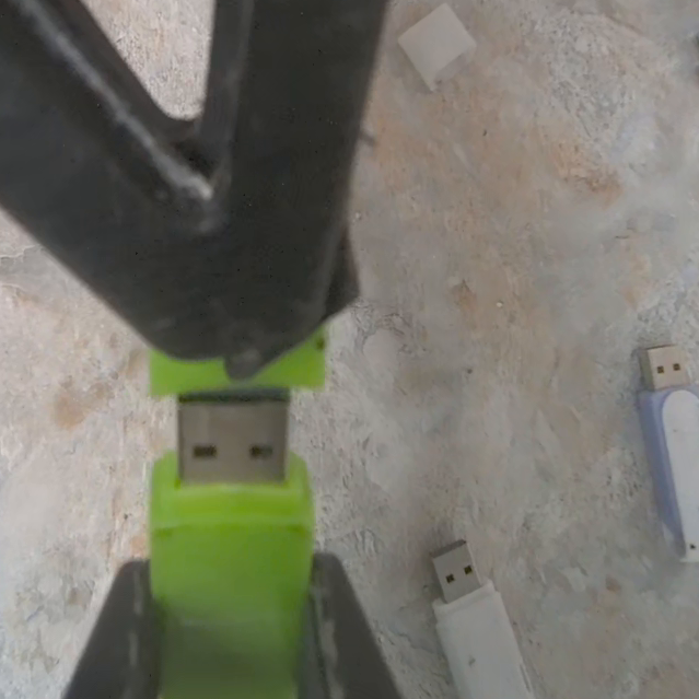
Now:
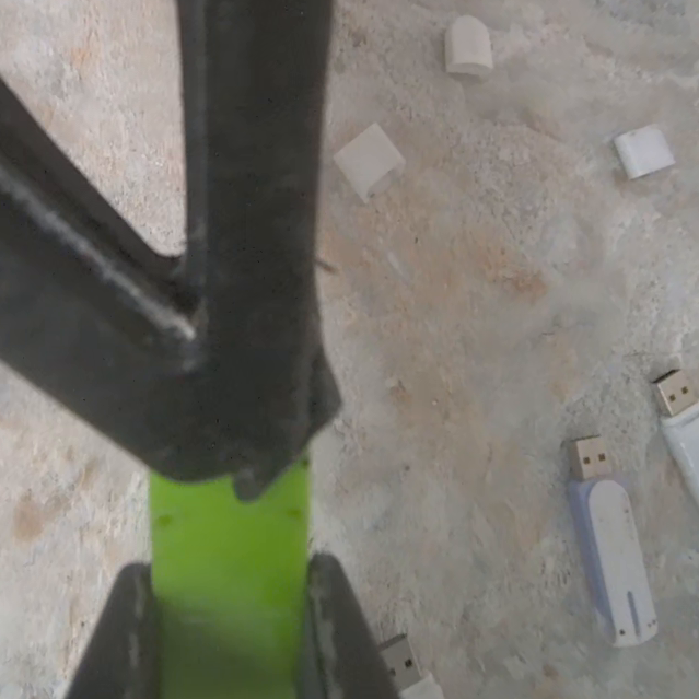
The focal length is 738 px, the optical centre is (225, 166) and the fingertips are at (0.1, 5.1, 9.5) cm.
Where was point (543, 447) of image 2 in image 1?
[612, 356]
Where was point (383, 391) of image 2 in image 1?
[445, 289]
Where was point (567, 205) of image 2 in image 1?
[646, 102]
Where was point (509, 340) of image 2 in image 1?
[580, 243]
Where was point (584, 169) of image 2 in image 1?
[666, 65]
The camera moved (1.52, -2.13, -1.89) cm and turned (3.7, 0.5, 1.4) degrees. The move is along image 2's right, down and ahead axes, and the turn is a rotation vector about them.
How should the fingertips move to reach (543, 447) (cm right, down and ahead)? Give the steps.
Same point in image 1: (612, 356)
Lens distortion: small
Corrected for the turn = (612, 356) rotated by (-3.7, -0.5, -1.4) degrees = (616, 397)
Parallax in x = 616 - 543 = 73 px
Pixels from centre = 616 - 225 = 391 px
Depth = (focal length * move right - pixels from centre * move ahead) / parallax = (738 * 1.52 - 391 * (-1.89)) / 73 = (1121.76 - (-738.99)) / 73 = 1860.75 / 73 = 25.5 cm
Right of the camera ~ 11.0 cm
Down from the camera ~ 9.1 cm
Offset = (right, down, depth) - fingertips = (11.0, 9.1, 25.5) - (0.1, 5.1, 9.5) = (10.9, 4.0, 16.0) cm
If I closed now, would that point be between the fingertips? no
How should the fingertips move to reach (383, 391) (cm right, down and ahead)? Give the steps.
Same point in image 1: (445, 289)
Lens distortion: small
Corrected for the turn = (445, 289) rotated by (-3.7, -0.5, -1.4) degrees = (444, 333)
Parallax in x = 444 - 383 = 61 px
Pixels from centre = 444 - 225 = 219 px
Depth = (focal length * move right - pixels from centre * move ahead) / parallax = (738 * 1.52 - 219 * (-1.89)) / 61 = (1121.76 - (-413.91)) / 61 = 1535.67 / 61 = 25.2 cm
Right of the camera ~ 5.4 cm
Down from the camera ~ 7.1 cm
Offset = (right, down, depth) - fingertips = (5.4, 7.1, 25.2) - (0.1, 5.1, 9.5) = (5.3, 2.0, 15.7) cm
If I closed now, would that point be between the fingertips? no
